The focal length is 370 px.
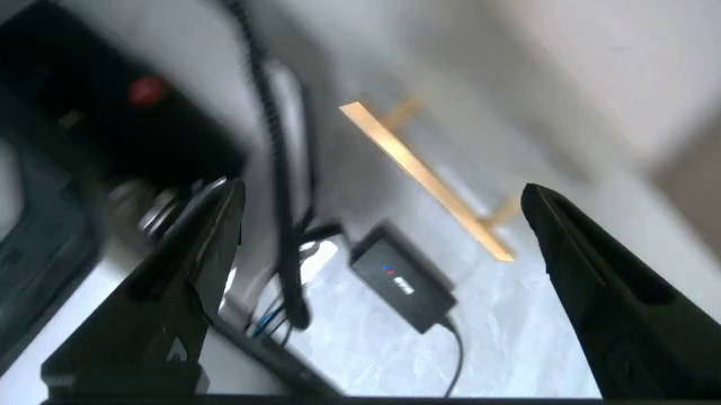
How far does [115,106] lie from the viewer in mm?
438

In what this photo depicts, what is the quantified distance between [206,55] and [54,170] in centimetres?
23.7

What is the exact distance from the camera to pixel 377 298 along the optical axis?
71.9 cm

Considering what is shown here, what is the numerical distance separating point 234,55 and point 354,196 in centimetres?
34.2

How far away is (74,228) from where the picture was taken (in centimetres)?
24.7

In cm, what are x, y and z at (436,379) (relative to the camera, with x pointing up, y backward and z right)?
(-37.3, -76.1, 16.3)

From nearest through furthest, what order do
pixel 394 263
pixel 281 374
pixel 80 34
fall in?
pixel 281 374 < pixel 80 34 < pixel 394 263

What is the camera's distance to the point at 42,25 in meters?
0.41

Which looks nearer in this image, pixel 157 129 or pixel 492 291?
pixel 157 129

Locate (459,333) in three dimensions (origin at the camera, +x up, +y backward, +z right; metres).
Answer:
(-0.264, -0.726, 0.200)

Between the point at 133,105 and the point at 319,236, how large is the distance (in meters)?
0.36

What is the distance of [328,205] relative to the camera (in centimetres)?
68.7

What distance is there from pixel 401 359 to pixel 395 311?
122mm

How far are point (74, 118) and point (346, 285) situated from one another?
493 mm

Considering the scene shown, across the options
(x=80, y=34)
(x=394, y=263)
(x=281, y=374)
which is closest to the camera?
(x=281, y=374)

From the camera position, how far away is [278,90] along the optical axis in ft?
1.39

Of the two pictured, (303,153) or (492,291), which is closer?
(303,153)

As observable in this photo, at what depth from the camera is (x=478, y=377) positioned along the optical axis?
75.1cm

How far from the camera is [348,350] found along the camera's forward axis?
2.500ft

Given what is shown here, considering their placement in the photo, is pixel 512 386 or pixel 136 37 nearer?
pixel 136 37

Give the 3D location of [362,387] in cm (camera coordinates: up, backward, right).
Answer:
(-40.3, -78.9, 1.0)

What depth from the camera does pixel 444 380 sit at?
29.89 inches

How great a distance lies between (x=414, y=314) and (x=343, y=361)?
189 mm
